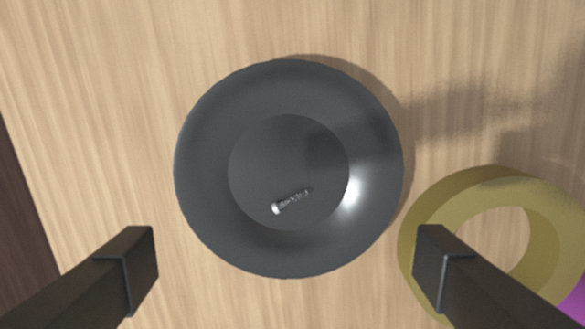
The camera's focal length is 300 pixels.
| the plate located at column 281, row 156 depth value | 188 millimetres |
| estimated 3D distance, point column 416, row 65 to the bolt located at column 288, row 201 | 114 millimetres |
| point column 77, row 119 distance to camera | 184 millimetres |
| point column 416, row 65 z distance from camera | 178 millimetres |
| depth of the bolt located at column 288, row 201 | 191 millimetres |
| d(the plate located at column 281, row 156, point column 242, row 94) | 45 millimetres |
| point column 561, row 7 depth (from camera) | 170 millimetres |
